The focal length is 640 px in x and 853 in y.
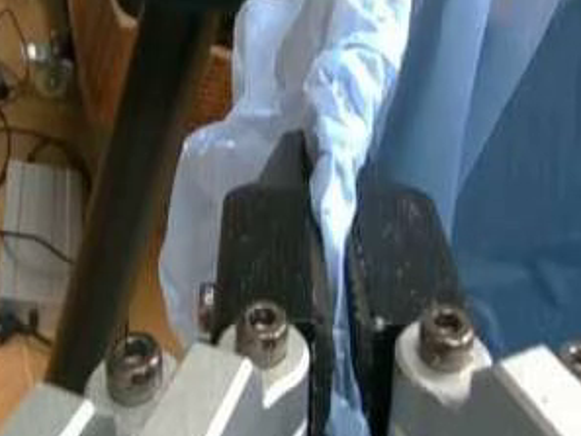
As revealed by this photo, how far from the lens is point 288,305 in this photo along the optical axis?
9.1 centimetres

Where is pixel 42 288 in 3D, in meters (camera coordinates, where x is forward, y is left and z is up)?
(1.018, 0.402, -0.085)

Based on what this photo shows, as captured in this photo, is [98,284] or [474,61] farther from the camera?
[98,284]

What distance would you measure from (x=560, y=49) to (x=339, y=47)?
4.38 inches

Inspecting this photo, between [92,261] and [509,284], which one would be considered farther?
[92,261]

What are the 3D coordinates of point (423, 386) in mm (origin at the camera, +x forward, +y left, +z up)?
(81, -17, -16)

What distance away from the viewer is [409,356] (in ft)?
0.275

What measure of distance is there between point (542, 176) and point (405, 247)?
0.132 metres

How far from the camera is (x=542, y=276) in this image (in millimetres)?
232

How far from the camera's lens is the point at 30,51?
4.269 ft

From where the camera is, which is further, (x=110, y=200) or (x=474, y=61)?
(x=110, y=200)

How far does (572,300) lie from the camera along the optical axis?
233 mm

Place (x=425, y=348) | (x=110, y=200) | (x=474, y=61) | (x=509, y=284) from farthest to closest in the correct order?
(x=110, y=200) > (x=509, y=284) > (x=474, y=61) > (x=425, y=348)

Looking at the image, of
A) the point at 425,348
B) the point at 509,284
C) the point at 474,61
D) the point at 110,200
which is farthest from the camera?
the point at 110,200

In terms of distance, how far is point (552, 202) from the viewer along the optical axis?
218 mm

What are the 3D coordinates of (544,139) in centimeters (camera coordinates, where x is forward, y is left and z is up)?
(20.4, -8.1, 1.9)

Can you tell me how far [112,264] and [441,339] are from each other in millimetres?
384

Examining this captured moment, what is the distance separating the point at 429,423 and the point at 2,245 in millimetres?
1067

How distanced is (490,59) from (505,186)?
4.8 centimetres

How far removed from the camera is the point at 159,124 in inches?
15.62

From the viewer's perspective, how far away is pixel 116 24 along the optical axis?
104.4 centimetres

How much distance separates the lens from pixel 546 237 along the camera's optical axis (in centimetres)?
22.6

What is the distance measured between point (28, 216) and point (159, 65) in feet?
2.628
